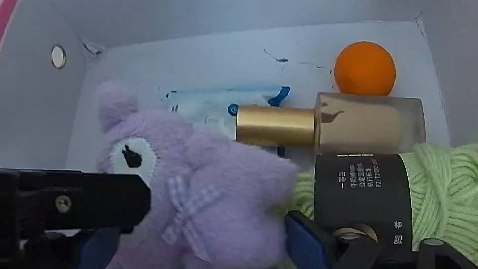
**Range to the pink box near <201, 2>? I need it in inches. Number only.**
10.2

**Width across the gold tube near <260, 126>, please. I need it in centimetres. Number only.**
2.2

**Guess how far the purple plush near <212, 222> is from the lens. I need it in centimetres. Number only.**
14.0

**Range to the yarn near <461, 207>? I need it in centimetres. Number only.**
12.8

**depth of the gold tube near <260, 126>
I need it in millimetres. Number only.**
215

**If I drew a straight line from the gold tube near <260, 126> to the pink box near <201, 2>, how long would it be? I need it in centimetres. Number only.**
10.5

